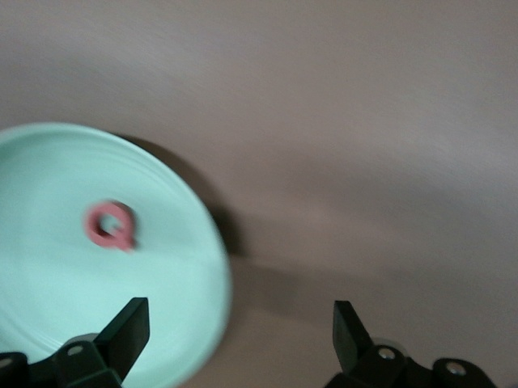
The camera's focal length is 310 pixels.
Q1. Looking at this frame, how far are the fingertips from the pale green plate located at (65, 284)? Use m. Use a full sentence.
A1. The gap from the gripper tips to the pale green plate located at (65, 284) is around 0.150 metres.

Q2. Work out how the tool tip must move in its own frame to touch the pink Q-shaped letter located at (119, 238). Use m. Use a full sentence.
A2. In the gripper frame, the offset from the fingertips to the pink Q-shaped letter located at (119, 238) is 0.087 metres to the left, 0.029 metres up and 0.053 metres forward.

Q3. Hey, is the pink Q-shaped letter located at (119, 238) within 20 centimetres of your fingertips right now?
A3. Yes.

